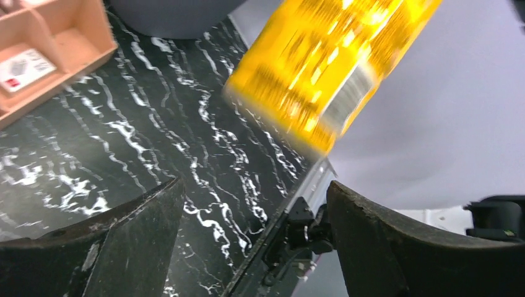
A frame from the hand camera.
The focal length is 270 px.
Operator: Relative to the gripper, is the yellow-capped bottle at pixel <330, 46> on the left? Answer yes or no.
Robot: No.
Operator: What is the projected distance from the fingertips to the peach-orange slotted organizer at pixel <55, 52> along the approach direction?
Robot: Approx. 20 centimeters.
Operator: what sideways move puts the gripper in line with the peach-orange slotted organizer at pixel <55, 52>?
Robot: 24 centimeters left.
Operator: How far should the end effector advance along its axis to be level with the yellow-capped bottle at pixel <330, 46>?
Robot: Approx. 2 centimeters.
